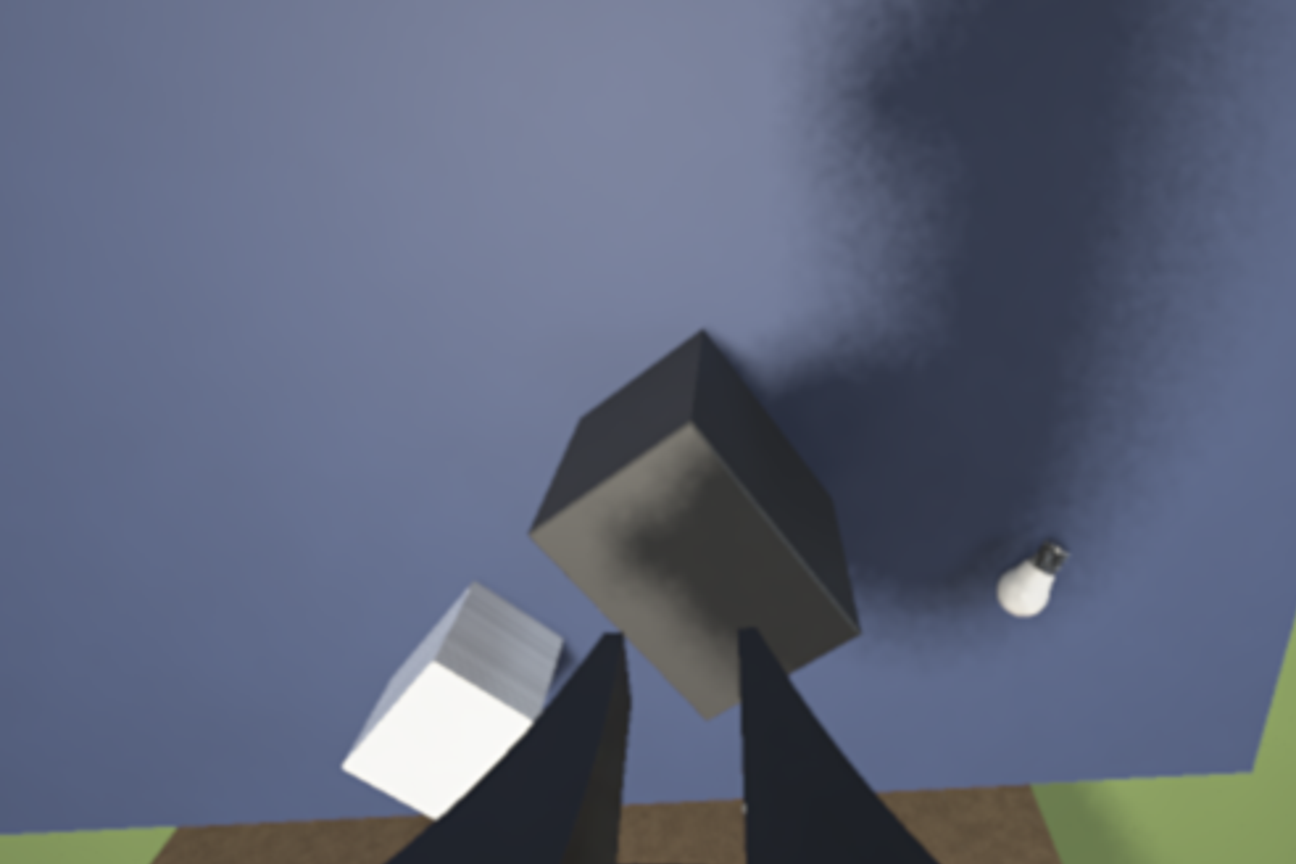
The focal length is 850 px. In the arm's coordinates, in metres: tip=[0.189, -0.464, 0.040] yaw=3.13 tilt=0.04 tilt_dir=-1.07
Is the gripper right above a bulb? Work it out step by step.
Bulb: pixel (1031, 578)
Where the gripper would land: (701, 461)
Offset right in the image ≈ 0.128 m
Offset up in the image ≈ -0.091 m
Image right, in the arm's axes = (cos(yaw), sin(yaw)) = (cos(3.13), sin(3.13)) = (-1.000, 0.012)
Image up, in the arm's axes = (-sin(yaw), cos(yaw)) = (-0.012, -1.000)
Move = offset right · image right + offset up · image up = 0.128 · (-1.000, 0.012) + (-0.091) · (-0.012, -1.000) = (-0.127, 0.093) m
Goal = tip + move = (0.189, -0.464) + (-0.127, 0.093) = (0.062, -0.371) m
Distance to move = √((-0.127)² + 0.093²) = 0.157 m
Lined up (within 0.02 m)? 0.157 ≥ 0.02, so no
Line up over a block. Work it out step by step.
Block: pixel (457, 702)
Where the gripper would land: (701, 461)
Offset right in the image ≈ -0.101 m
Offset up in the image ≈ -0.116 m
Image right, in the arm's axes = (cos(yaw), sin(yaw)) = (cos(3.13), sin(3.13)) = (-1.000, 0.012)
Image up, in the arm's axes = (-sin(yaw), cos(yaw)) = (-0.012, -1.000)
Move = offset right · image right + offset up · image up = -0.101 · (-1.000, 0.012) + (-0.116) · (-0.012, -1.000) = (0.102, 0.115) m
Goal = tip + move = (0.189, -0.464) + (0.102, 0.115) = (0.291, -0.349) m
Distance to move = √(0.102² + 0.115²) = 0.154 m
Lined up before the move (within 0.02 m)? 0.154 ≥ 0.02, so no
